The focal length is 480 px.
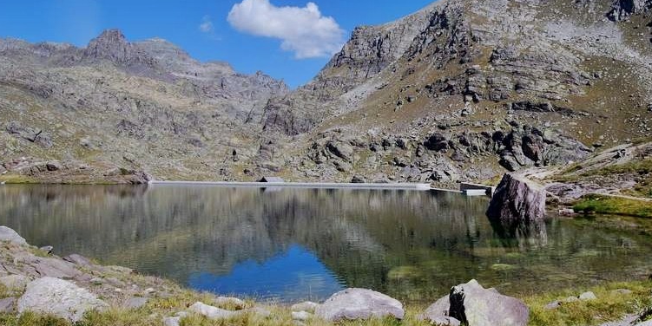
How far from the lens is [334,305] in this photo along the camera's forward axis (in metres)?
19.0

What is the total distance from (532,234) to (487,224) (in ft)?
40.1

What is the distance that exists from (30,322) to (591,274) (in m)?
40.1

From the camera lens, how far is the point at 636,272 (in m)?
38.5

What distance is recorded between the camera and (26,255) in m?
30.0

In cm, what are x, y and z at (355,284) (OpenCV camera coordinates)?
(244, 1011, 3955)

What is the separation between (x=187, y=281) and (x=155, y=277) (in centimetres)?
254

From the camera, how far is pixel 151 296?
24081 mm

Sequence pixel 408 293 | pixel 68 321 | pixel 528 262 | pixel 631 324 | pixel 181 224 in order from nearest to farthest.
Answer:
pixel 68 321
pixel 631 324
pixel 408 293
pixel 528 262
pixel 181 224

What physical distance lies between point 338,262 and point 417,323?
105 feet

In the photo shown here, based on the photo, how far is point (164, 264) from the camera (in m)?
46.2

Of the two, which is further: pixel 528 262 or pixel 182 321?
pixel 528 262

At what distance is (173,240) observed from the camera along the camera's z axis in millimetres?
60221

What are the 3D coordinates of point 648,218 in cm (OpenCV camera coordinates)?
(4939, 860, 7323)

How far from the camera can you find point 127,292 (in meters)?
25.1

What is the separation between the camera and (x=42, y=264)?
95.2ft

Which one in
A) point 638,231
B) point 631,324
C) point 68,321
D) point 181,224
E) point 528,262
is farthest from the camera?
point 181,224

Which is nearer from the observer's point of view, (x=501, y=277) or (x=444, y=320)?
(x=444, y=320)

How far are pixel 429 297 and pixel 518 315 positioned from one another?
15.9 m

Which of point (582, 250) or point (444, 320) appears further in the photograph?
point (582, 250)

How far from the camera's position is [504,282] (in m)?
38.2

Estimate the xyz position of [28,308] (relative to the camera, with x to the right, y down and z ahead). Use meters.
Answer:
(-9.20, 4.50, 14.75)

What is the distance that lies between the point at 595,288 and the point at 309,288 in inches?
800
